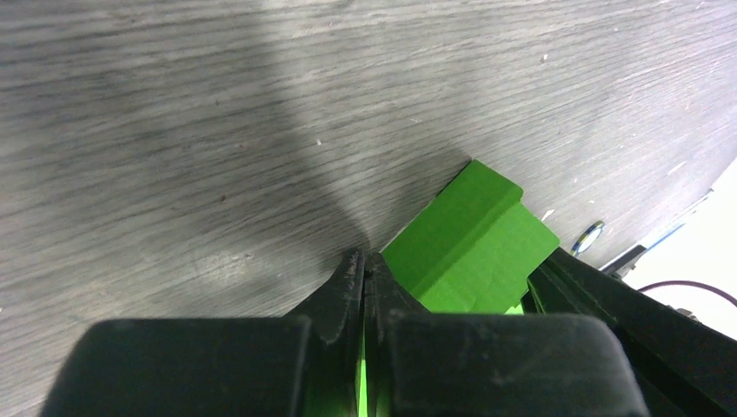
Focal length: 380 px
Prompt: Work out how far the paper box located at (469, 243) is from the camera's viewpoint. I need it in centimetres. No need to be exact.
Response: 14

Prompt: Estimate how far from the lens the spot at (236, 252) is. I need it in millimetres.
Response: 115

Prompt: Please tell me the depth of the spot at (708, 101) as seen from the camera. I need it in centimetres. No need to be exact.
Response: 29

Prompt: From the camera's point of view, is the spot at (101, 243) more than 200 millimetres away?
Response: No.

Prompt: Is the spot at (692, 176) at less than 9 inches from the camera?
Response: No.

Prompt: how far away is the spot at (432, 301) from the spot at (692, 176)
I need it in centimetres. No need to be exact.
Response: 48

